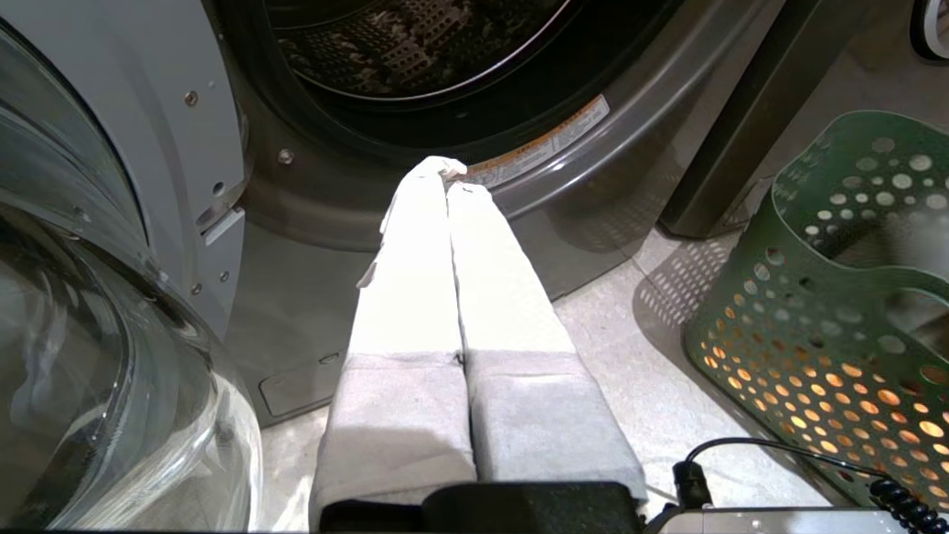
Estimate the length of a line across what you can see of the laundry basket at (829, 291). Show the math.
Actual span ≈ 38.4 cm
Edge pixels: (829, 127), (829, 453)
Span in the image = 453 − 127 = 326 px
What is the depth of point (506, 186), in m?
0.617
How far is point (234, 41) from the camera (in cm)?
37.8
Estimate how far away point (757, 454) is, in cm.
76.0
